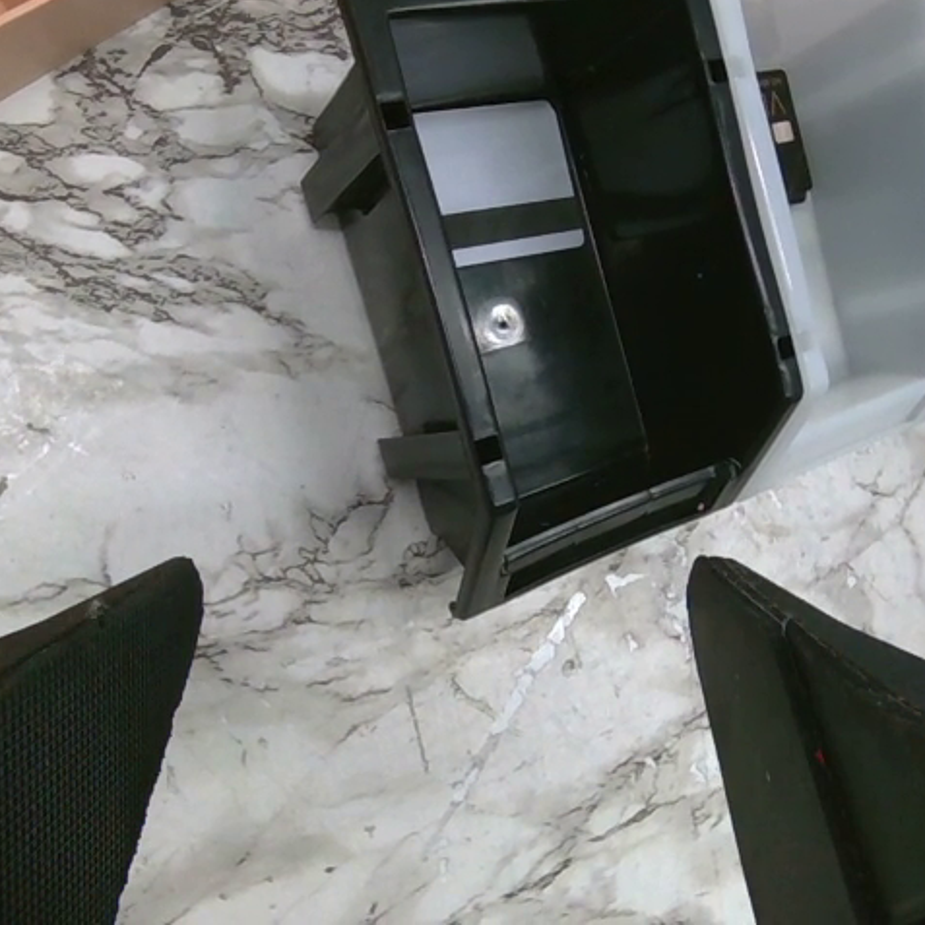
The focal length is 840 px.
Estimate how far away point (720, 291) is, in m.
0.27
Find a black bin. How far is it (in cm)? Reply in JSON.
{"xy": [530, 179], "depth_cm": 31.7}
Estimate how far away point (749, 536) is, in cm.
36.6
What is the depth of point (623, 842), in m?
0.34
